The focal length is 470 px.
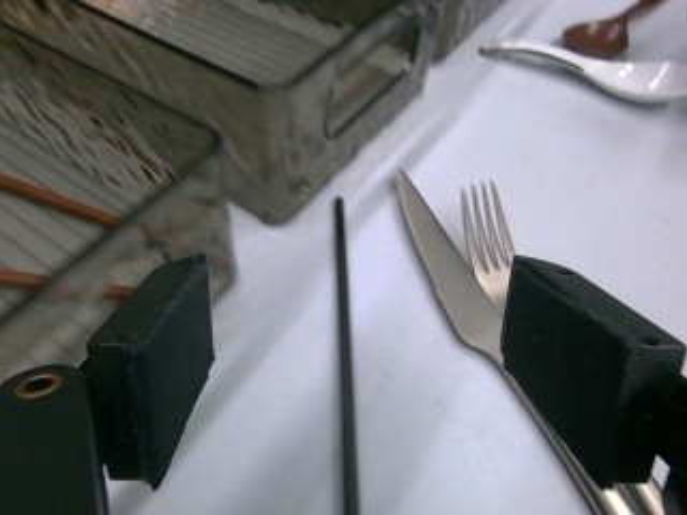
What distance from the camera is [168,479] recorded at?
157 millimetres

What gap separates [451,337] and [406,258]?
1.70 inches

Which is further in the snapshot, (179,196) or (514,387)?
(514,387)

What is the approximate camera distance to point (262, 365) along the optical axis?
18.5 centimetres

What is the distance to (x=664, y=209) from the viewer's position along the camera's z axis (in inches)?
10.09

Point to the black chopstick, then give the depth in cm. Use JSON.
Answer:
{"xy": [342, 355], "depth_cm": 18.9}

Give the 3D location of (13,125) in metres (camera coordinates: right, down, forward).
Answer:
(-0.182, -0.073, 0.245)

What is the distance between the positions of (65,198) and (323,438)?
0.16 meters

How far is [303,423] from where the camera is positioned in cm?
17.3

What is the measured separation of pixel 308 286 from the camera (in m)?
0.21

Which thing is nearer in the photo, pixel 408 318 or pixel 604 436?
pixel 604 436

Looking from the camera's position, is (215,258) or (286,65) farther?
(286,65)

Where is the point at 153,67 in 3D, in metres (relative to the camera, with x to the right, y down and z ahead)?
(-0.079, -0.079, 0.189)

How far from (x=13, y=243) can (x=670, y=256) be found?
1.030 feet

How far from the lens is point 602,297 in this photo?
83 mm

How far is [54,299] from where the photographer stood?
11.3 cm

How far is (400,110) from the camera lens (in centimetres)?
28.1

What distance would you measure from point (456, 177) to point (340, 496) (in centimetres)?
17.1
